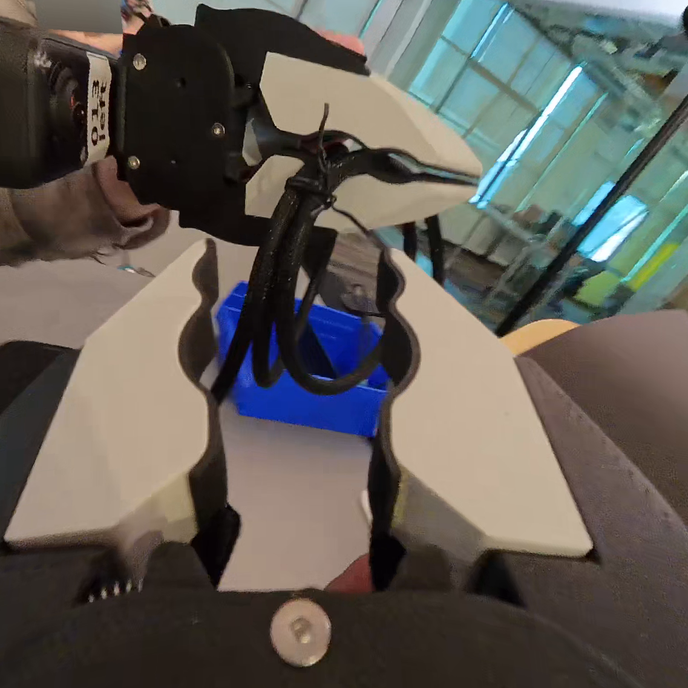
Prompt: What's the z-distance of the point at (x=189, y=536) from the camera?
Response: Around 7.5 cm

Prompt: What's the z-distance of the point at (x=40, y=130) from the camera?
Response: Around 12.1 cm

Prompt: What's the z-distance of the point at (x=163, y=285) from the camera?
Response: Around 10.7 cm

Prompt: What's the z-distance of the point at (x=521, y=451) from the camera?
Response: Around 7.9 cm

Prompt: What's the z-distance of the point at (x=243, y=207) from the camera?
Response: Around 19.9 cm

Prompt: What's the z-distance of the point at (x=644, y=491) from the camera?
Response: Around 7.5 cm

